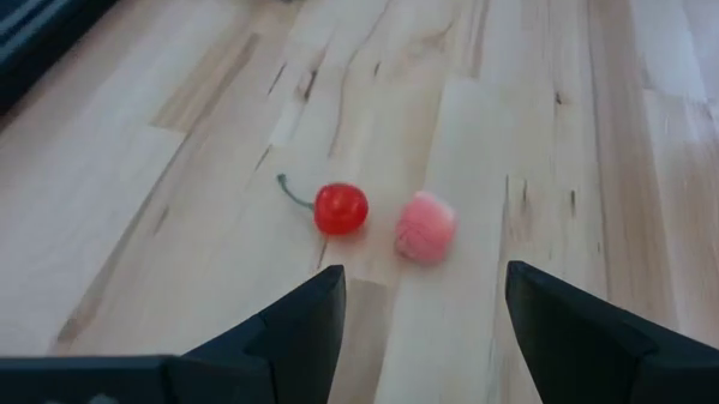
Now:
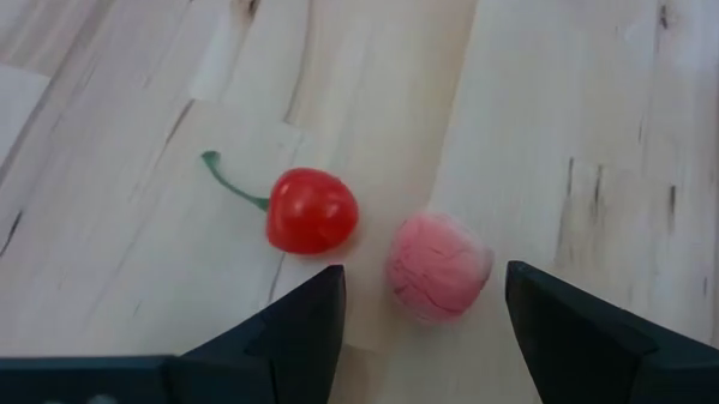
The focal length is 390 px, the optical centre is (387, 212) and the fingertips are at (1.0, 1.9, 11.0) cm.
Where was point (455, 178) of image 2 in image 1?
[434, 186]
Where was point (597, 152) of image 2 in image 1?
[523, 172]
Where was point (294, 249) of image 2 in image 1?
[332, 232]
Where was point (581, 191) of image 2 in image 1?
[515, 194]
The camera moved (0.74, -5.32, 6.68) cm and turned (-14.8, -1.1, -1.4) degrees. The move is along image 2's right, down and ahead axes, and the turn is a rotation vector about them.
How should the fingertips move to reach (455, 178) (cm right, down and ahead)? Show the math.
In image 1: (434, 186)
Lens distortion: small
With the camera's turn undone = (434, 186) rotated by (14.8, 1.1, 1.4) degrees = (446, 82)
Disparity in y = 82 - 178 = -96 px
Pixels from centre = 82 - 212 = -130 px
Depth = (focal length * move down - pixels from centre * move ahead) / disparity = (390 * (-5.32) - (-130) * 6.68) / (-96) = (-2074.8 - (-868.4)) / (-96) = -1206.4 / (-96) = 12.6 cm
Right of the camera = (x - centre x) * depth / focal length = (455 - 387) * 12.6 / 390 = 2.2 cm
Down from the camera = (y - centre y) * depth / focal length = (178 - 212) * 12.6 / 390 = -1.1 cm
Offset = (right, down, depth) - fingertips = (2.2, -1.1, 12.6) - (1.0, 1.9, 11.0) = (1.2, -3.0, 1.6) cm
Between the fingers? no
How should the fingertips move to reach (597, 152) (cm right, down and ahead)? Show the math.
In image 1: (523, 172)
Lens distortion: small
With the camera's turn undone = (523, 172) rotated by (14.8, 1.1, 1.4) degrees = (543, 68)
Disparity in y = 68 - 152 = -84 px
Pixels from centre = 68 - 212 = -144 px
Depth = (focal length * move down - pixels from centre * move ahead) / disparity = (390 * (-5.32) - (-144) * 6.68) / (-84) = (-2074.8 - (-961.92)) / (-84) = -1112.88 / (-84) = 13.2 cm
Right of the camera = (x - centre x) * depth / focal length = (597 - 387) * 13.2 / 390 = 7.1 cm
Down from the camera = (y - centre y) * depth / focal length = (152 - 212) * 13.2 / 390 = -2.0 cm
Offset = (right, down, depth) - fingertips = (7.1, -2.0, 13.2) - (1.0, 1.9, 11.0) = (6.1, -3.9, 2.2) cm
Between the fingers? no
